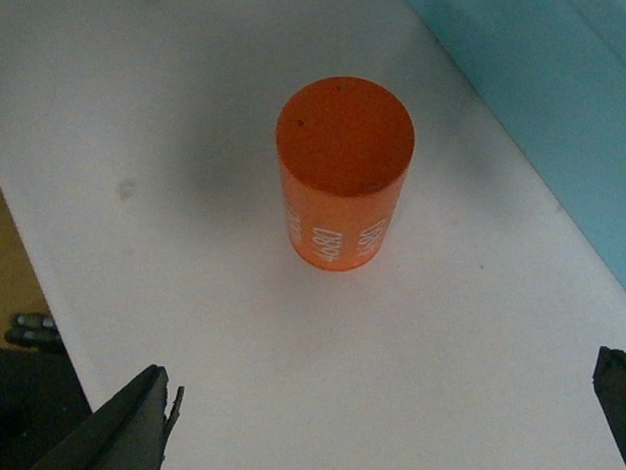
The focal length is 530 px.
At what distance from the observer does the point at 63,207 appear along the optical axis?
9.92 inches

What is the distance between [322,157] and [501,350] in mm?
130

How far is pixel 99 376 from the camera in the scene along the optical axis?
0.223 metres

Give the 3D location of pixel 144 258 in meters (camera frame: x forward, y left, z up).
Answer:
(0.244, 0.077, -0.011)

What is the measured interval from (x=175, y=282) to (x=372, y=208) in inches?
4.26

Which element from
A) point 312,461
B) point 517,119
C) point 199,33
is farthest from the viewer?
point 199,33

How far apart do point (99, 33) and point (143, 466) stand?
10.47 inches

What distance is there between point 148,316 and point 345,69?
0.162 meters

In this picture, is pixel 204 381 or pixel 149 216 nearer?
pixel 204 381

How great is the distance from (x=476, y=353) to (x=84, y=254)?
0.183 metres

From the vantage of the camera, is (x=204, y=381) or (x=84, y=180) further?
(x=84, y=180)

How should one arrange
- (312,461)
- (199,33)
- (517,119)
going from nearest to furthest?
(312,461), (517,119), (199,33)

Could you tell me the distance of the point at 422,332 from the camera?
0.780 ft

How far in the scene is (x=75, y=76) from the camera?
0.280 meters

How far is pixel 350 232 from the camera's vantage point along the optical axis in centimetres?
19.1

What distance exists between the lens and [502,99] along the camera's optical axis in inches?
9.78

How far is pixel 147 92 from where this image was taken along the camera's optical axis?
0.909 ft

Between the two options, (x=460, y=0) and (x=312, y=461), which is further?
(x=460, y=0)

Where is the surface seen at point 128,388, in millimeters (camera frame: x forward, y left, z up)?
(90, 31, -26)

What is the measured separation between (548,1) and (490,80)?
0.061 m

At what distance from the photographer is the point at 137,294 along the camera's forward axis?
0.238 m

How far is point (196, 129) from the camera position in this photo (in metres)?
0.270

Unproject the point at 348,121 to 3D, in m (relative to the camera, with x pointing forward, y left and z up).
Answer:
(0.174, -0.011, 0.037)
